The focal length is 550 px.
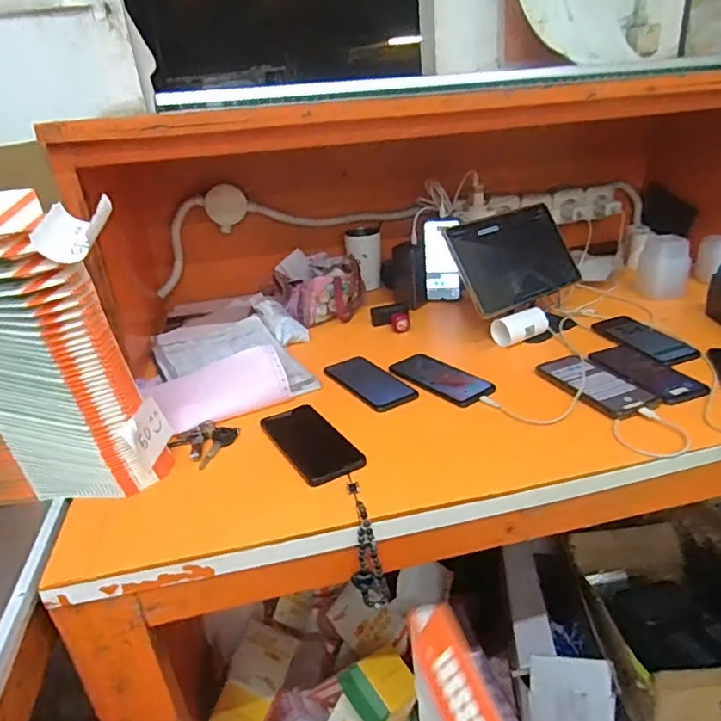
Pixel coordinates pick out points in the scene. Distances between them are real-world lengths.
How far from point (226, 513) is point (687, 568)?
98.3 cm

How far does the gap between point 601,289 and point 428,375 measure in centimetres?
48.3

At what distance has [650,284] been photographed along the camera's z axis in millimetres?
1076

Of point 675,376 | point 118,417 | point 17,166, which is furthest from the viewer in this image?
point 17,166

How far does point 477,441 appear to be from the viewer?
2.300ft

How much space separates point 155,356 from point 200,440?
31.0 cm

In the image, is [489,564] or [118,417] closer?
[118,417]

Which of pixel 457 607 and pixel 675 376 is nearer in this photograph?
pixel 675 376

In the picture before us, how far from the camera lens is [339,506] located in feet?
1.965

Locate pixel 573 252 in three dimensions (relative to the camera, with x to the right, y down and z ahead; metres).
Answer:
(0.500, -0.253, 1.271)

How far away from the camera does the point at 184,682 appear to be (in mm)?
1061

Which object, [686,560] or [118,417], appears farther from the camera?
[686,560]

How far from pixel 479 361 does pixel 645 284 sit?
0.439 metres

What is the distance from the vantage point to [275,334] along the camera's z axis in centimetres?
101.4

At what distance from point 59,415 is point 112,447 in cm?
6.4

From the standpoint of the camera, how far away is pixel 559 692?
83.6 cm

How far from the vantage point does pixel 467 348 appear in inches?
37.95

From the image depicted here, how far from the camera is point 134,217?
109.5 centimetres

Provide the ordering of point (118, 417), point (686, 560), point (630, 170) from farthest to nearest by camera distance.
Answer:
1. point (630, 170)
2. point (686, 560)
3. point (118, 417)

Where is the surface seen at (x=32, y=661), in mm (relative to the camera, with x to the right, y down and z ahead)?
(-306, 280, 515)

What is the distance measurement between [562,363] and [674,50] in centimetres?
91.2

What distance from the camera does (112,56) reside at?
1.016 meters

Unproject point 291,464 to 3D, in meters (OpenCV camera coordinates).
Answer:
(-0.085, 0.128, 0.676)
